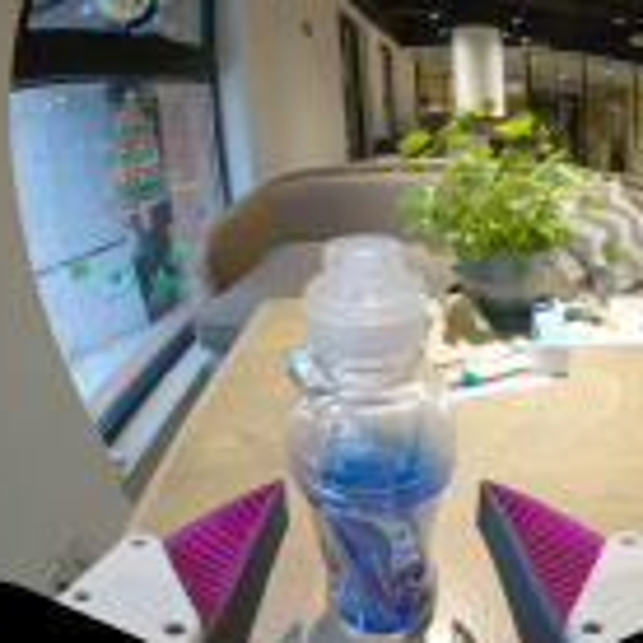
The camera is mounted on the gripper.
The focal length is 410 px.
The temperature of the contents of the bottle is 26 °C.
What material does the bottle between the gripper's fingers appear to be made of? Clear plastic
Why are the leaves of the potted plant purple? They are green, not purple.
The spot at <491, 337> is less than 30 centimetres from camera, true? No
Distance from camera: which is greater, the spot at <421, 482> or the spot at <314, 100>? Tell me briefly. Looks like the spot at <314, 100>.
Nearer to camera: the table @ <631, 412>, or the spot at <570, 128>? Tell me briefly. It's the table @ <631, 412>.
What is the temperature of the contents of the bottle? The temperature of the contents of the bottle is 26 °C.
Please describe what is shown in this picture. A gripper with two fingers is positioned around a bottle at a wooden table, with a potted plant, a curved sofa and a decorated window beyond it.
how far is the spot at <314, 100> from the table @ <631, 412> in real life
Tell me briefly. Around 279 centimetres, point to point.
